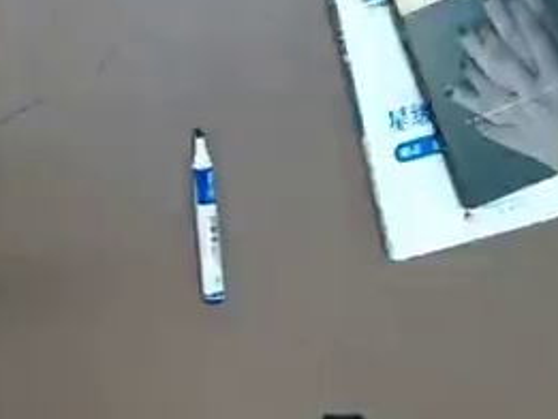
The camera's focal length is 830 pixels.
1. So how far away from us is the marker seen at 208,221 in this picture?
0.641 m
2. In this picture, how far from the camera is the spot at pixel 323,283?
0.675 m
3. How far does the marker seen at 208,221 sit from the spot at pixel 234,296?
0.064 m
